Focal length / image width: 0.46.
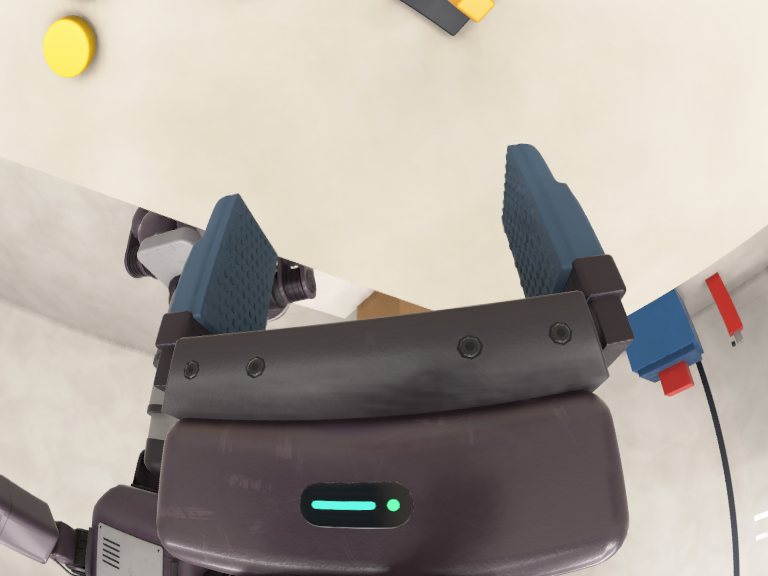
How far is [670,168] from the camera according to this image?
310mm

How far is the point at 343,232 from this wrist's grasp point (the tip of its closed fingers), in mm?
283

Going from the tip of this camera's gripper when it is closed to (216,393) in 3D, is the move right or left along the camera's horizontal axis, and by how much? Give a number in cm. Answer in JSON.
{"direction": "left", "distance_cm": 3.3}

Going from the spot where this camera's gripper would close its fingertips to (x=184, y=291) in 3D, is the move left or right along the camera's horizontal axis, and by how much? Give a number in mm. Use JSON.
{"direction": "left", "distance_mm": 57}

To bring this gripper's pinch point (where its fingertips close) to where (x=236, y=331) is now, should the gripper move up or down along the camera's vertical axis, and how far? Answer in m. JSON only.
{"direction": "down", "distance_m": 0.045}

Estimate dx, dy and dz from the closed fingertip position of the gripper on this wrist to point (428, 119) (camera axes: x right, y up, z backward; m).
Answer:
(0.042, 0.117, -0.159)

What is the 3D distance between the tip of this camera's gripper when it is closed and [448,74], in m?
0.196

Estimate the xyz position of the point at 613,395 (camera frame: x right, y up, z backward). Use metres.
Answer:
(2.315, -1.084, -2.937)

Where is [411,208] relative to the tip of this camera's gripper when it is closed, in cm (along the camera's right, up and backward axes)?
(3.3, 5.5, -24.9)

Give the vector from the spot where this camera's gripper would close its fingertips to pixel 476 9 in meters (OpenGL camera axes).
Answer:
(0.050, 0.111, -0.009)

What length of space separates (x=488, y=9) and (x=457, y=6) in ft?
0.054

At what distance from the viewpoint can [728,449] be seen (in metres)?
1.738

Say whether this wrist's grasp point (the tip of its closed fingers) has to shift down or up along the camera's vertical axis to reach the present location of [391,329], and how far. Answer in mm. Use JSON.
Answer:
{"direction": "down", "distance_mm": 39}

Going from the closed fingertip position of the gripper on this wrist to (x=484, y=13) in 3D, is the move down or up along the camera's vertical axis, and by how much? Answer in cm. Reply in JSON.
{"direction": "up", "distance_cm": 11.0}

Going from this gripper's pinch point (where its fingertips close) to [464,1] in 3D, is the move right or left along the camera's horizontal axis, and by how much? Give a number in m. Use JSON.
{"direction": "right", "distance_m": 0.043}

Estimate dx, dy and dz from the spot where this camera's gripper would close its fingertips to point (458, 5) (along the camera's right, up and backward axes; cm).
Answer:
(4.0, 11.2, -0.9)

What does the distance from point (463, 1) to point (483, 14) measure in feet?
0.042

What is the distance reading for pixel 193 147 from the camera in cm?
29.1

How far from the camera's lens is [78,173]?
287 millimetres
